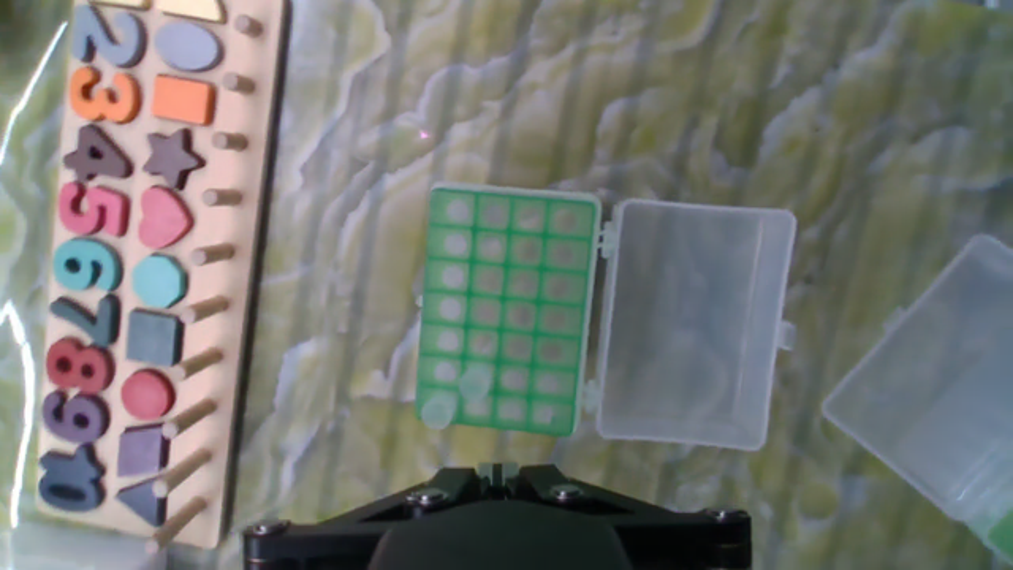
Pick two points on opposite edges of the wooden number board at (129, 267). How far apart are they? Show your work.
Real span ≈ 14.1 cm
Edge pixels: (52, 262), (251, 277)
Span in the image = √((251 - 52)² + (277 - 262)²) = 200 px
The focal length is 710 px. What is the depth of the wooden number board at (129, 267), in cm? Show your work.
Depth = focal length × real span / span in the image = 710 × 14.1 / 200 = 50.1 cm
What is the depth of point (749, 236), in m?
0.475
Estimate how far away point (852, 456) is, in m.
0.489
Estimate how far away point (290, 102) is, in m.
0.492
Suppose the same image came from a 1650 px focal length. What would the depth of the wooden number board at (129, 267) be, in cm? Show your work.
Depth = focal length × real span / span in the image = 1650 × 14.1 / 200 = 116.3 cm
